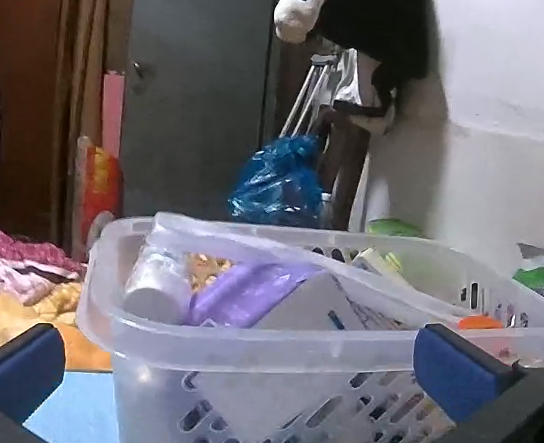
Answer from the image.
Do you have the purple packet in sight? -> yes
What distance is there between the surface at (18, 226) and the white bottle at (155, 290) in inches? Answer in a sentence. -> I'd say 88.1 inches.
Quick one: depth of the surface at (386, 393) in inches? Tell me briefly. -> 10.7 inches from the camera.
